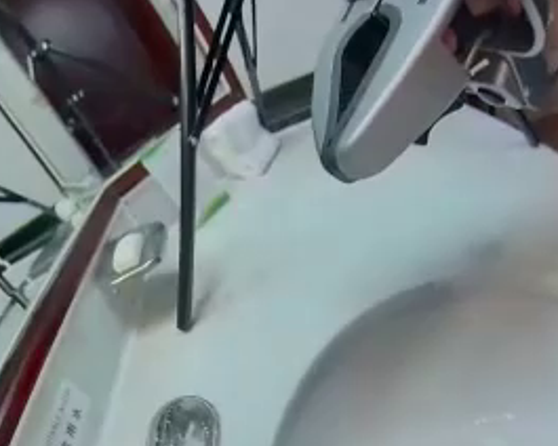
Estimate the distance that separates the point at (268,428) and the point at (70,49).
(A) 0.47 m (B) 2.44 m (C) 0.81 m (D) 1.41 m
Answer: C
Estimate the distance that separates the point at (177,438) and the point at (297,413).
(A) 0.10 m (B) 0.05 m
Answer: A
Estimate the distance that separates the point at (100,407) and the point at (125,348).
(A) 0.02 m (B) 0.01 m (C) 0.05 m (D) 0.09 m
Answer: D
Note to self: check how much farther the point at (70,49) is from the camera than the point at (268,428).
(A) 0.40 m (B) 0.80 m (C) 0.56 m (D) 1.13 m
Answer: A
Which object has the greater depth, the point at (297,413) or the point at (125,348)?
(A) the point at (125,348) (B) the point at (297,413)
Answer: A
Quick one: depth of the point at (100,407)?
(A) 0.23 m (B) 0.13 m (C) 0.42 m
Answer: A
